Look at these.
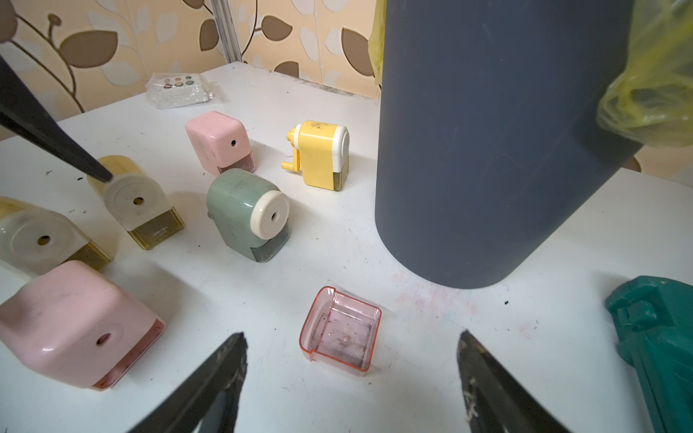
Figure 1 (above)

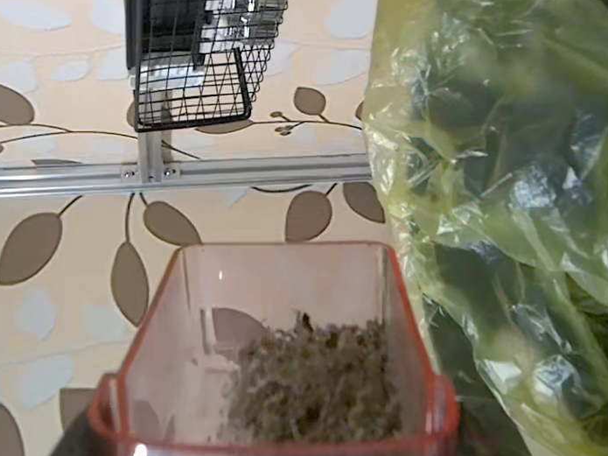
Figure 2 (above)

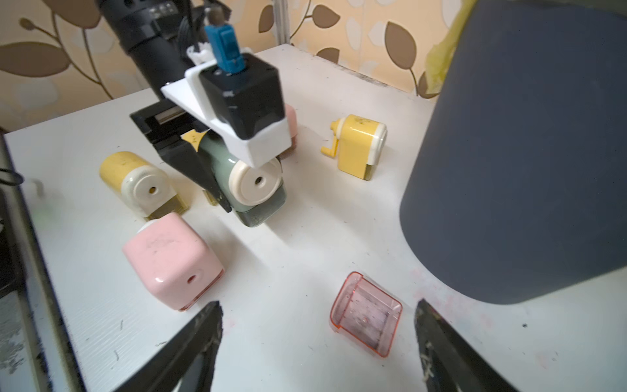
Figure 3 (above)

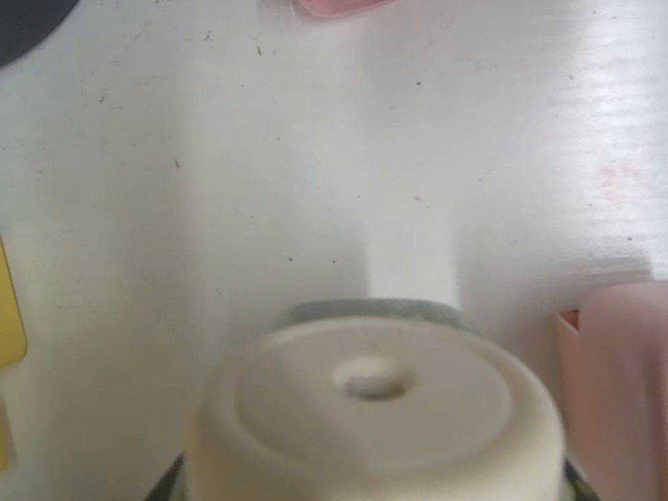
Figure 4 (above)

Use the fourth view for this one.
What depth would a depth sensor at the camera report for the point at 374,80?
17.1 cm
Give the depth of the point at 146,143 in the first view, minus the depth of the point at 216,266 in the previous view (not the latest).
21.4 cm
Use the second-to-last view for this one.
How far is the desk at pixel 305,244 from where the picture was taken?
29.5 cm
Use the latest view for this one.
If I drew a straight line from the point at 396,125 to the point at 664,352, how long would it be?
11.4 cm
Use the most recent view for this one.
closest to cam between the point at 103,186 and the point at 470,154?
the point at 470,154
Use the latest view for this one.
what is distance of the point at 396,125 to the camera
17.1 cm
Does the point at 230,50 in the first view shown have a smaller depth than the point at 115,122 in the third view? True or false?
false
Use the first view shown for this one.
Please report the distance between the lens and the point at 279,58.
67.8 cm
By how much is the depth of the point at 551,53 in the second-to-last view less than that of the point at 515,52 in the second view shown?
8.6 cm
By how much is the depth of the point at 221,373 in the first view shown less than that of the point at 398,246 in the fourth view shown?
9.9 cm
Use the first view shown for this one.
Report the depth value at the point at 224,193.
23.8 cm
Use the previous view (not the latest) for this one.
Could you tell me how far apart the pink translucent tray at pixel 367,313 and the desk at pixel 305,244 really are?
10.7 cm
